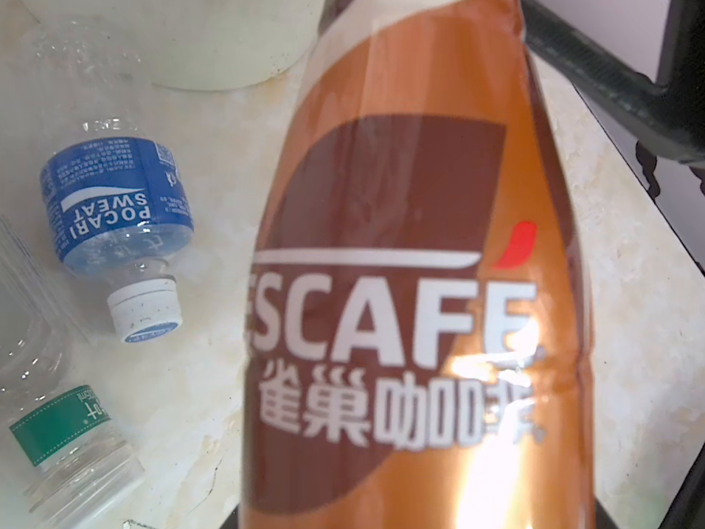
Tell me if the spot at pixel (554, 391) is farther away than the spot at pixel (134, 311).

nope

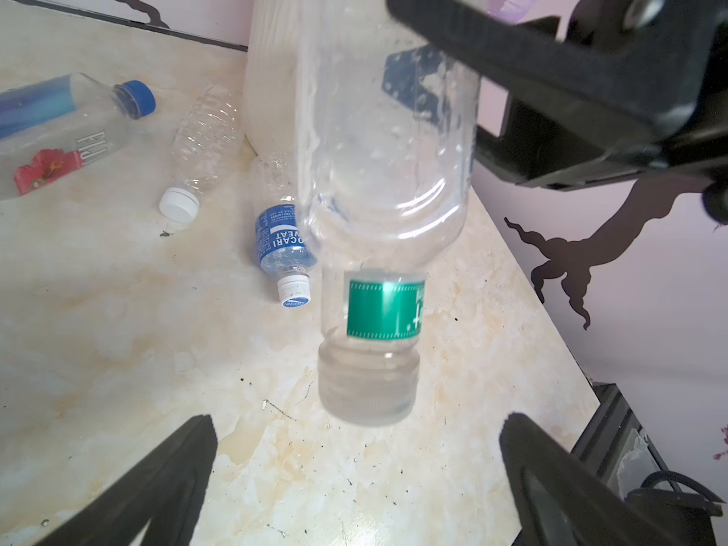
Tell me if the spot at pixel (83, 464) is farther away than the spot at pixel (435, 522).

nope

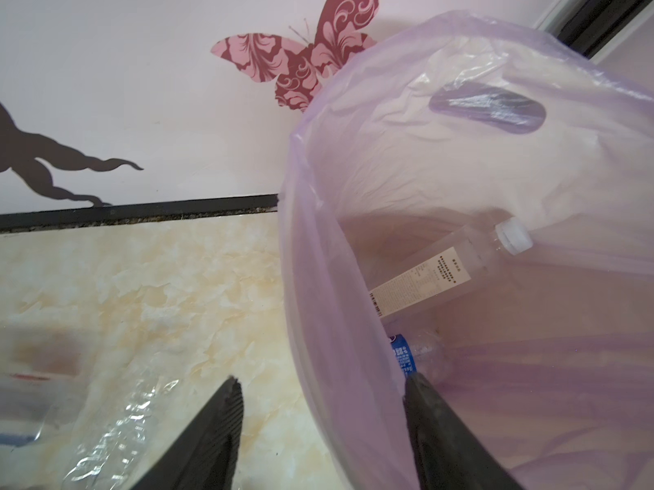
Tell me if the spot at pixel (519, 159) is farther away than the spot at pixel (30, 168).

nope

